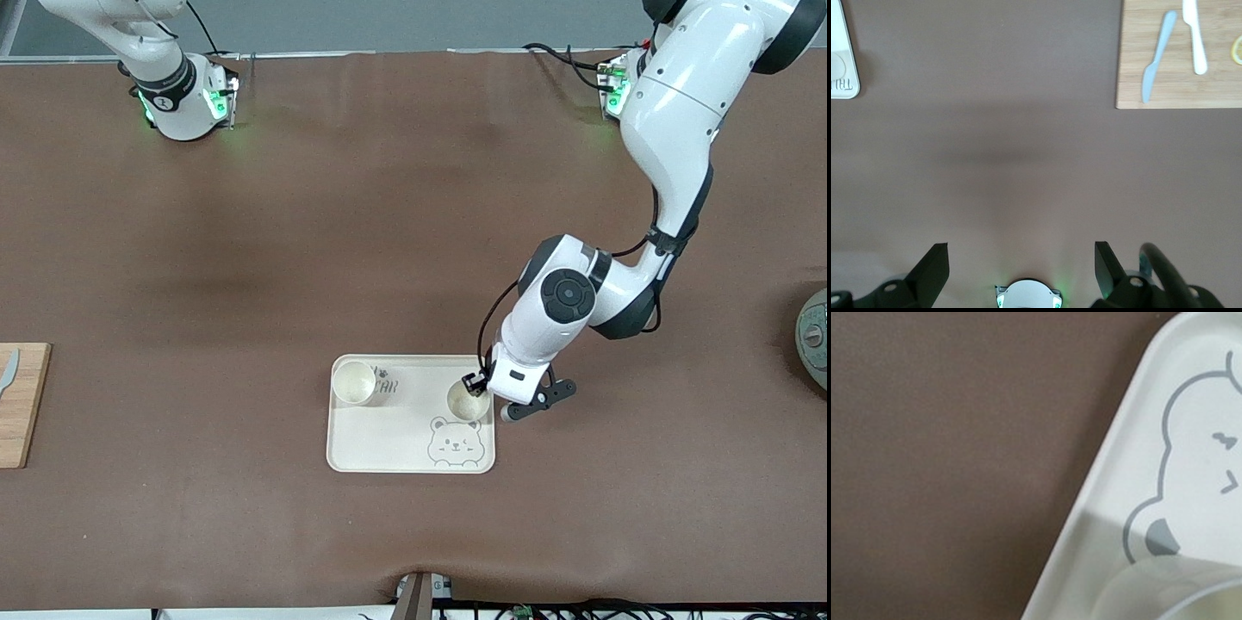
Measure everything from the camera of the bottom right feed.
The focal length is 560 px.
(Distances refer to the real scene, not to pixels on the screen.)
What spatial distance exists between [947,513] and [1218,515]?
10.0 cm

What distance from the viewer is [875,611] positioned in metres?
0.202

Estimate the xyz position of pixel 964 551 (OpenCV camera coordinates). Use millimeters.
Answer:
(-25, 31, 204)

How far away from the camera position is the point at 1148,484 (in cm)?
20.4

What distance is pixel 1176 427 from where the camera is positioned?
8.07 inches

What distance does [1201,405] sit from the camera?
20.6 cm

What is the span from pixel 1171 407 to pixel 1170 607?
0.330ft

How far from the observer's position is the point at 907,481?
203mm

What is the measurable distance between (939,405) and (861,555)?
0.058 m

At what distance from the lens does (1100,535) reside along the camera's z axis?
20.3cm

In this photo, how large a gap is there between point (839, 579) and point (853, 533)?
0.017m

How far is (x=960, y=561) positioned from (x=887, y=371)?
2.72 inches

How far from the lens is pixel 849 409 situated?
0.660 feet

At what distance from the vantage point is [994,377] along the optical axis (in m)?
0.205

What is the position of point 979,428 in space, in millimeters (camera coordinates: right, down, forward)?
(-19, -13, 204)

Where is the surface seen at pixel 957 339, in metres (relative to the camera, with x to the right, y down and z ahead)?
(-0.026, -0.042, 0.204)

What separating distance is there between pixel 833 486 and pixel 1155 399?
0.116 metres

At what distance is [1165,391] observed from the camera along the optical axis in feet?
0.670
